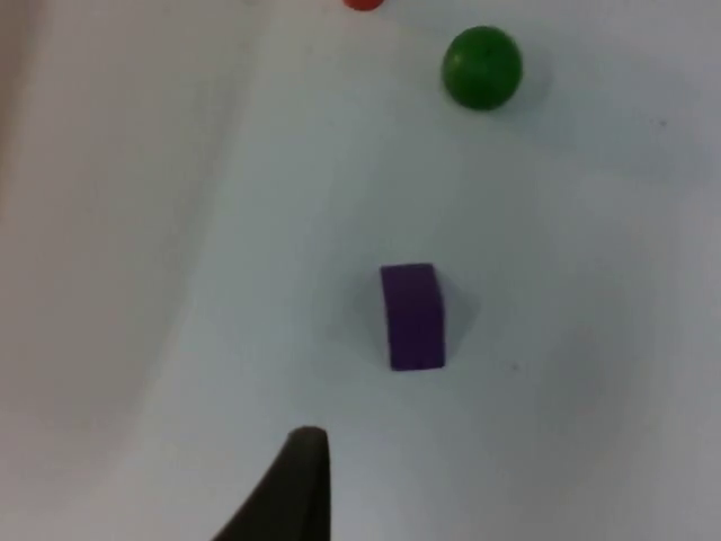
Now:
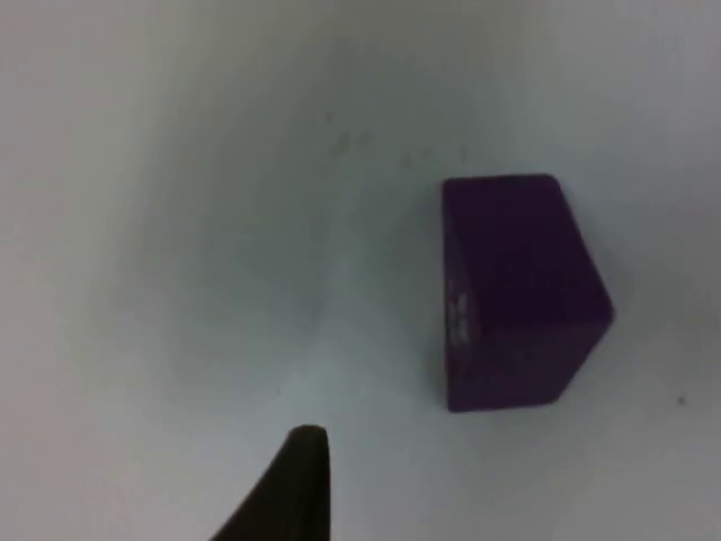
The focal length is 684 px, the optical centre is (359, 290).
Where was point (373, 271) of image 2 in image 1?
[359, 302]
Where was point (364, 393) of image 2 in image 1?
[356, 358]
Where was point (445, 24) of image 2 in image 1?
[386, 202]
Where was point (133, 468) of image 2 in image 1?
[252, 389]
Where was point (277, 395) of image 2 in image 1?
[316, 358]
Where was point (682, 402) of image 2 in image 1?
[519, 366]
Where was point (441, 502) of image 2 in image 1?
[396, 414]
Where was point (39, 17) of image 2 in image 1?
[229, 210]
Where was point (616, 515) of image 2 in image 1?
[490, 426]
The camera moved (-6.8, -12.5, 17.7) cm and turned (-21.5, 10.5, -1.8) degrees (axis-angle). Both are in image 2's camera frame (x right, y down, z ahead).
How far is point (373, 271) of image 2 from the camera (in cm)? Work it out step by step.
In image 1: (359, 302)
Lens distortion: small
With the camera's turn undone = (359, 302) rotated by (21.5, -10.5, 1.8) degrees = (230, 29)
Disparity in y = 29 - 271 = -242 px
Pixels from centre = 29 - 290 = -261 px
Depth = (focal length × move down - pixels from centre × move ahead) / disparity = (684 × (-12.5) - (-261) × 17.7) / (-242) = (-8550 - (-4619.7)) / (-242) = -3930.3 / (-242) = 16.2 cm
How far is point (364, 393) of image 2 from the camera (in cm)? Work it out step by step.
In image 1: (356, 358)
Lens distortion: small
With the camera's turn undone = (356, 358) rotated by (21.5, -10.5, 1.8) degrees = (227, 92)
Disparity in y = 92 - 393 = -301 px
Pixels from centre = 92 - 290 = -198 px
Depth = (focal length × move down - pixels from centre × move ahead) / disparity = (684 × (-12.5) - (-198) × 17.7) / (-301) = (-8550 - (-3504.6)) / (-301) = -5045.4 / (-301) = 16.8 cm
